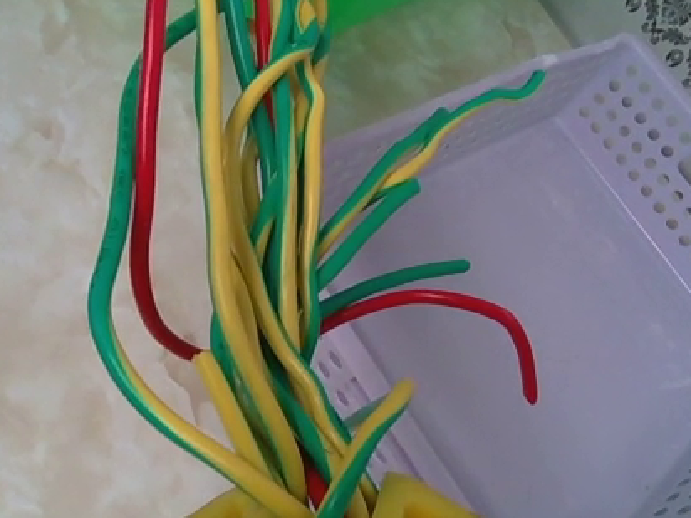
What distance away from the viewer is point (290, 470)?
0.082 meters

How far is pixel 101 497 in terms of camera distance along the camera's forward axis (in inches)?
10.58

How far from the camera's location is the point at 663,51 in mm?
560

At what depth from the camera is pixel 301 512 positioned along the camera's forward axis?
80 mm

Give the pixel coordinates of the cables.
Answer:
[264, 200]

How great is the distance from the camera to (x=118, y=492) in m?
0.272

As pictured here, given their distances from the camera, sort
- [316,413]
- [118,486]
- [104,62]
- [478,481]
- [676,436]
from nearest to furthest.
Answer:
[316,413] → [118,486] → [478,481] → [104,62] → [676,436]

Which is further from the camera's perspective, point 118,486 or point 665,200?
point 665,200

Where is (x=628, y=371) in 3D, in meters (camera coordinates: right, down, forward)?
(0.182, 0.072, 0.425)

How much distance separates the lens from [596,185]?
1.629 ft

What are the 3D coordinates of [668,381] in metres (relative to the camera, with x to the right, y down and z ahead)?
(0.213, 0.081, 0.437)

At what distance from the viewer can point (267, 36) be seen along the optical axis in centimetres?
9.7

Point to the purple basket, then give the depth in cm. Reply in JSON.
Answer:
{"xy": [666, 351], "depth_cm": 44.8}

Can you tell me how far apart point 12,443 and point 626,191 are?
1.419 ft

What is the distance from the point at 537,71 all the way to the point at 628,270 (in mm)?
163

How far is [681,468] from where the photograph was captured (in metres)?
0.395

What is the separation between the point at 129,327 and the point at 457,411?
177 millimetres

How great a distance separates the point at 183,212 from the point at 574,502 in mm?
265
